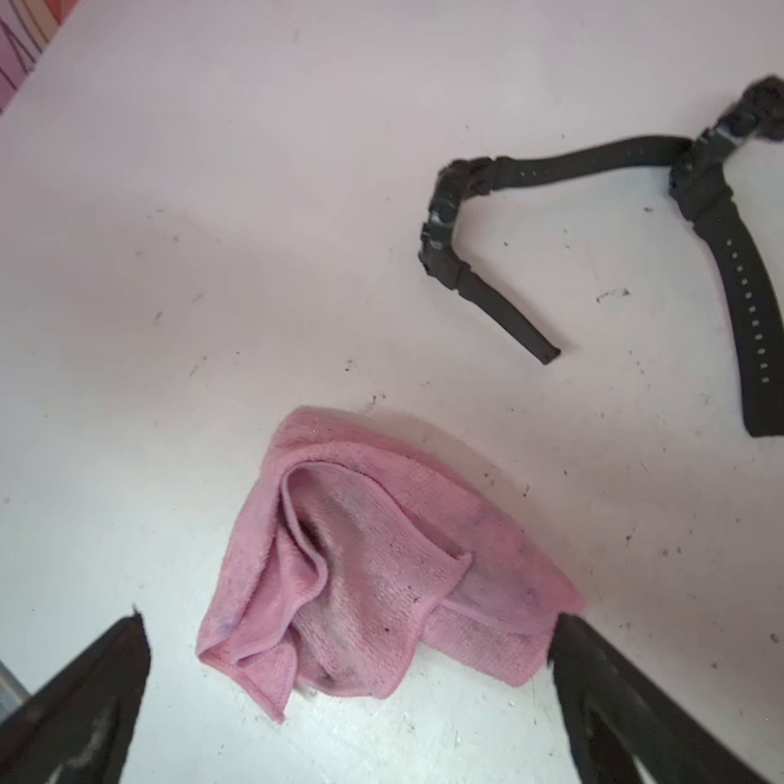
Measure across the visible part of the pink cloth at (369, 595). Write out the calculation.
Actual size ≈ 15.8 cm
Opposite edges: (233, 531), (534, 673)
Apparent size = √((534 − 233)² + (673 − 531)²) = 333 px
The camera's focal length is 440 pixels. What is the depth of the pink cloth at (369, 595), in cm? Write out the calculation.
Depth = focal length × actual size ÷ apparent size = 440 × 15.8 ÷ 333 = 20.9 cm
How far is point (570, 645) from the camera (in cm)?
9.2
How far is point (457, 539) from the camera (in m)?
0.208
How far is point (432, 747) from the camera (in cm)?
21.3
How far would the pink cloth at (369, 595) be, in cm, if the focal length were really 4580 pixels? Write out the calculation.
Depth = focal length × actual size ÷ apparent size = 4580 × 15.8 ÷ 333 = 217.3 cm
